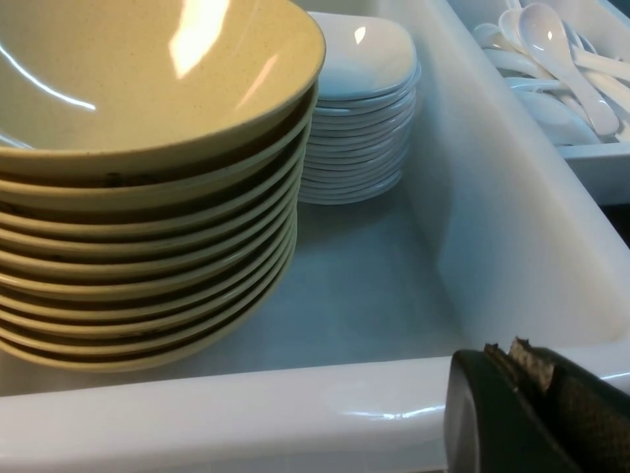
Please tell me the depth of the big white box at (x=510, y=217) as seen from the camera. Approximately 37.1 cm
Which is farther away in this picture, the surface at (x=265, y=381) or the surface at (x=317, y=30)? The surface at (x=317, y=30)
Guess how far the surface at (x=445, y=248) is from the lens. Approximately 46.0 cm
Now find how far the surface at (x=273, y=434) is from the big white box at (x=510, y=217). Approximately 22.1 cm
Nearer to camera: the surface at (x=203, y=218), or the surface at (x=412, y=106)? The surface at (x=203, y=218)
